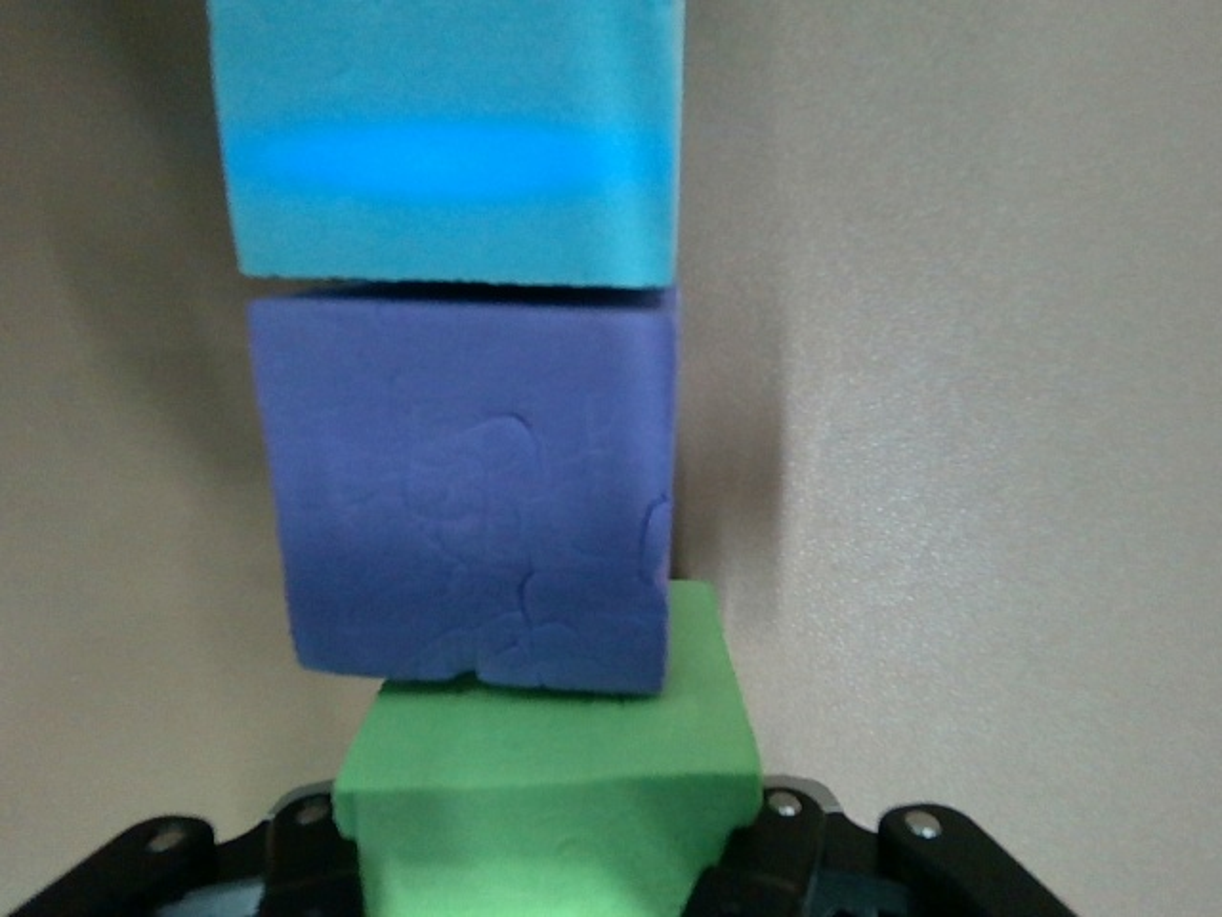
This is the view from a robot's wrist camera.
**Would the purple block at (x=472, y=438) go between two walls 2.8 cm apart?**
No.

